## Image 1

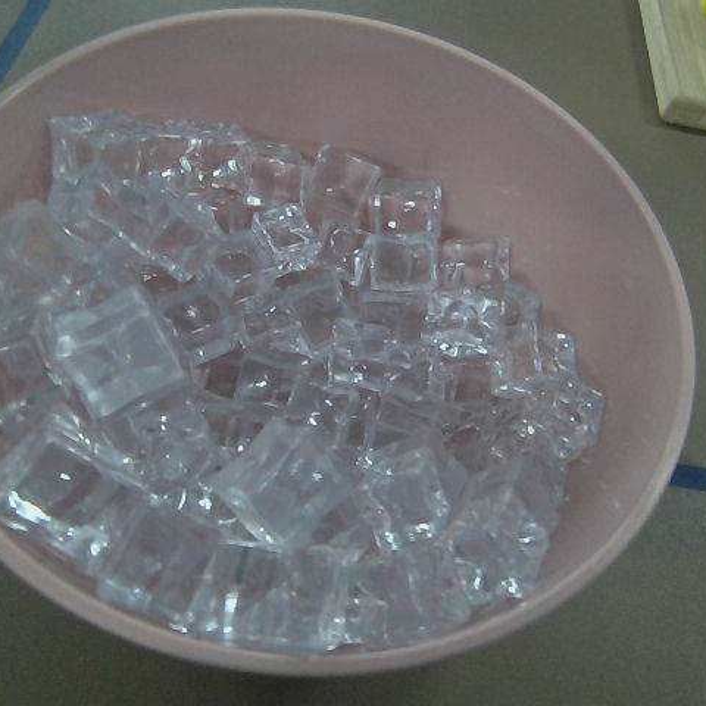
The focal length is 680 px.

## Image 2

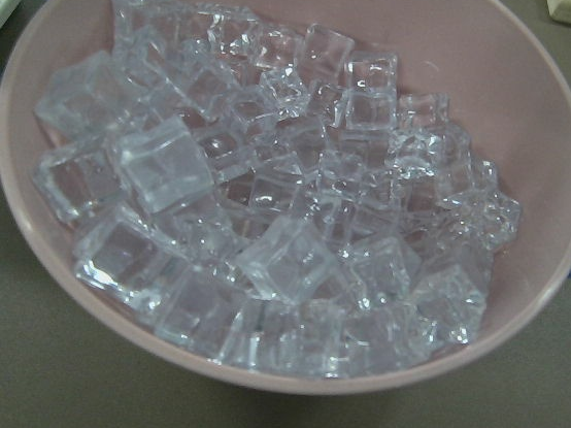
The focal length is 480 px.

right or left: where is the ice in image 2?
left
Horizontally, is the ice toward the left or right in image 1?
left
